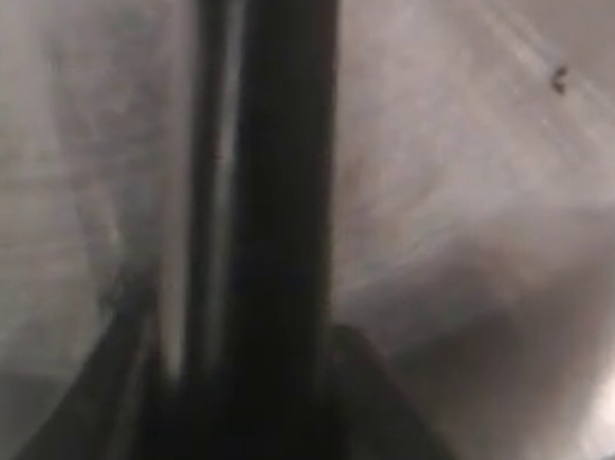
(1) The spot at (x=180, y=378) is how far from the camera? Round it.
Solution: about 10 centimeters
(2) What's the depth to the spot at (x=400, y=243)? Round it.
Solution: about 12 centimeters
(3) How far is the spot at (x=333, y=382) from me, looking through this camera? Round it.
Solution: about 11 centimeters
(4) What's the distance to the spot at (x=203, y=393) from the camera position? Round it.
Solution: about 10 centimeters
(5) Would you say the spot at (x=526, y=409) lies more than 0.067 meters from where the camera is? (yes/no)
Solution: yes
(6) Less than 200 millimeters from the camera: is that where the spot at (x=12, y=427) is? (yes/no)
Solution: yes
